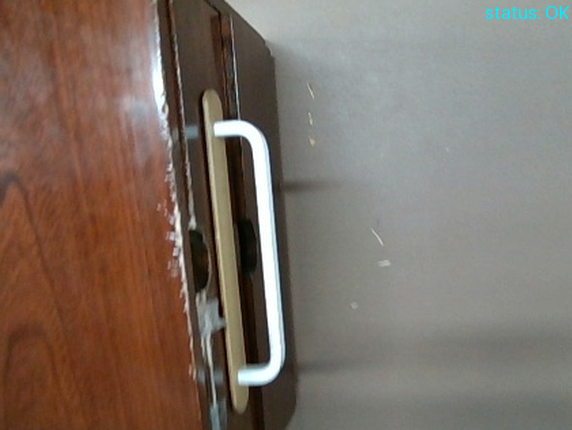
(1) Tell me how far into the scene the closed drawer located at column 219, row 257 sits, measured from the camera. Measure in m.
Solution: 0.323
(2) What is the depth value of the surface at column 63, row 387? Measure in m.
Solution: 0.306
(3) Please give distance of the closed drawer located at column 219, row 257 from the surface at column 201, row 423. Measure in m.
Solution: 0.098
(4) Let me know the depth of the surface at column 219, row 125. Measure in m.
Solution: 0.327
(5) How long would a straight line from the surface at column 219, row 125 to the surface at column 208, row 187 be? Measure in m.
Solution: 0.039
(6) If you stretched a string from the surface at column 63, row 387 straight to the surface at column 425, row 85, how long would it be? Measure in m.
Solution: 0.357
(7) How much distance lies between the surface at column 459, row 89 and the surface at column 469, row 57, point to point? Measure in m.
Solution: 0.026
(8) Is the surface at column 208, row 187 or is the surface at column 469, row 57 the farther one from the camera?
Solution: surface at column 469, row 57
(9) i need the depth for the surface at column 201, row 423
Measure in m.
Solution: 0.287
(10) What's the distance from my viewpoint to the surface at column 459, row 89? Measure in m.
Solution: 0.444
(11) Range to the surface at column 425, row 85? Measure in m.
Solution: 0.451
